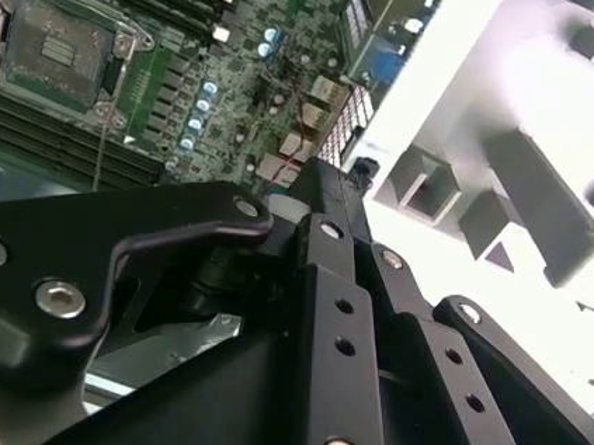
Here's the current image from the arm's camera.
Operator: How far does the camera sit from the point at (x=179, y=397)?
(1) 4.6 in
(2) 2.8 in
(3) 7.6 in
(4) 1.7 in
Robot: 2
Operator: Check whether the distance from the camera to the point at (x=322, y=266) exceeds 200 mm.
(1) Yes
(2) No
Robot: 2
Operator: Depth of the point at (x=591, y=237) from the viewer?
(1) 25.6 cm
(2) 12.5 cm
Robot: 1
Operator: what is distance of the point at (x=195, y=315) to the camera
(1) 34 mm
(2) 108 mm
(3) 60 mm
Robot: 2
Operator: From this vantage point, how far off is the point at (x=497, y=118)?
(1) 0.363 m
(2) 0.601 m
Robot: 1
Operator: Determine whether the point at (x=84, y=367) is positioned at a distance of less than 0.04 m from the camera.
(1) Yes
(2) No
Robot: 2
